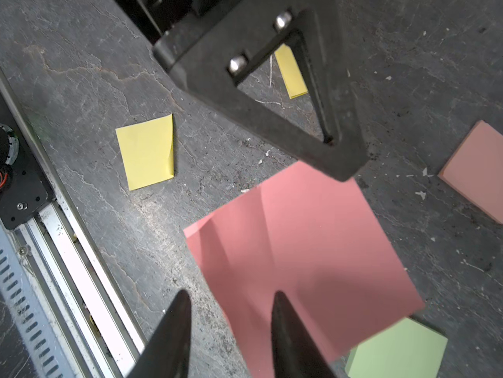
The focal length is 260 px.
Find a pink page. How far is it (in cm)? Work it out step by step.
Location: (298, 239)
Edge pixels: (224, 312), (379, 225)
Span in pixels = √((379 - 224)² + (312 - 225)²) = 178 px
Real span ≈ 7.5 cm
Distance = focal length · real span / span in pixels = 260 · 7.5 / 178 = 11.0 cm
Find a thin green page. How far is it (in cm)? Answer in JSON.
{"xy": [399, 357], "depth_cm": 27.2}
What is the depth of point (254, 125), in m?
0.100
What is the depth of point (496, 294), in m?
0.280
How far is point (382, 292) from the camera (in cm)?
10.7
